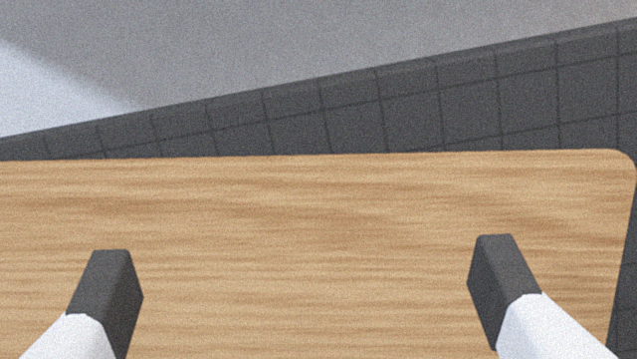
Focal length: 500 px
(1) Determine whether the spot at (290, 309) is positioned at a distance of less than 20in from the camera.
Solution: Yes.
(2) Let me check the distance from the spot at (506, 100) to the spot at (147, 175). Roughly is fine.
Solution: Approx. 7in.
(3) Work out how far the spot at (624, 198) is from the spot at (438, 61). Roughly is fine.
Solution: Approx. 5in.
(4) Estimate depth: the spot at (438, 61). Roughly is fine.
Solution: Approx. 10in.
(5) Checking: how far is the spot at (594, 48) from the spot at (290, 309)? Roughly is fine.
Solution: Approx. 8in.
